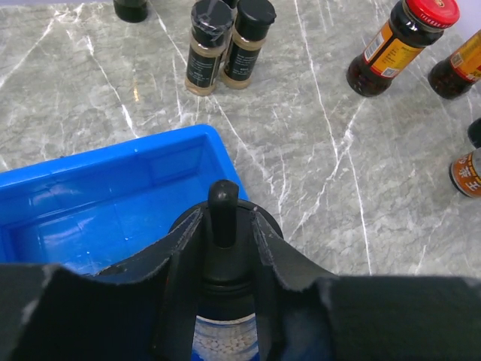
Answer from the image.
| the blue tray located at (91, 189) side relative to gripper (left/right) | Left. |
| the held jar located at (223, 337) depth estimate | 156 mm. |
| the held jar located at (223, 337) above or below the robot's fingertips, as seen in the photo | Below. |
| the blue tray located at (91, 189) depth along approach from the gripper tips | 73 mm. |
